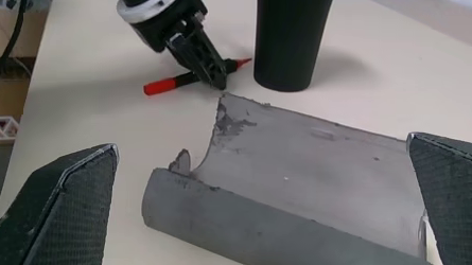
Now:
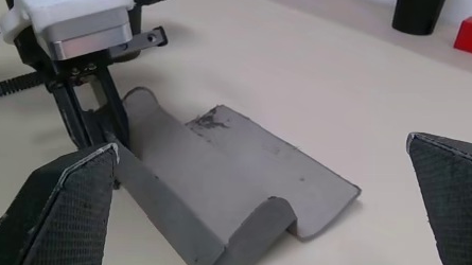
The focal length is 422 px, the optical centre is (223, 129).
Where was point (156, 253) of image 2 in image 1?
out of view
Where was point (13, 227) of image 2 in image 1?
on the gripper
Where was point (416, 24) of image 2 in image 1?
out of view
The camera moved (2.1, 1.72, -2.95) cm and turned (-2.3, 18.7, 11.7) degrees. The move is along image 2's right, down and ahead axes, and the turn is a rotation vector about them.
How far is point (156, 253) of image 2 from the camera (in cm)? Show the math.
Same point in image 1: out of view, so can't triangulate
Estimated depth ≈ 22.3 cm
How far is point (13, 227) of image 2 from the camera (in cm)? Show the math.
Same point in image 1: it moves with the camera, so can't triangulate
Estimated depth ≈ 6.3 cm
